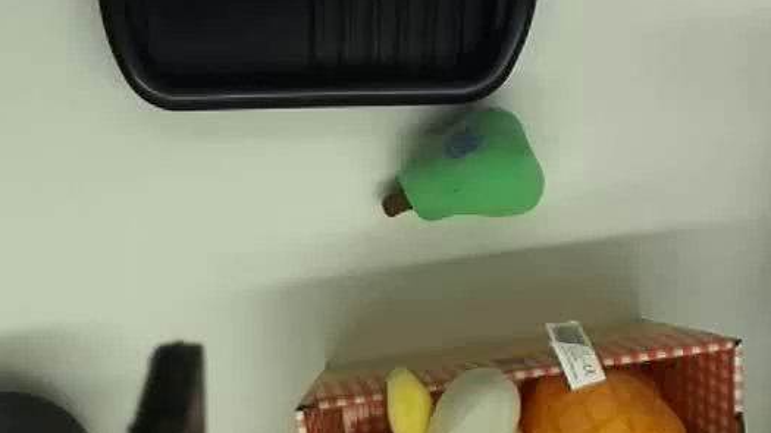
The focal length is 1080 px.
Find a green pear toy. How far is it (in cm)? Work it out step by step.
Pixel: (476, 168)
Edges: (398, 165), (537, 158)
Size in pixels = sqrt((537 - 398)**2 + (165 - 158)**2) = 139 px
Real size ~ 8.6 cm
Distance = focal length * real size / size in pixels = 1080 * 8.6 / 139 = 66.8 cm
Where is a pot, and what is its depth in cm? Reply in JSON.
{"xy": [11, 427], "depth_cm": 65.6}
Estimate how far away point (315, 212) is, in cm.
69.8
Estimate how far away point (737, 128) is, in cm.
70.4
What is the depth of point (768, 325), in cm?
74.9
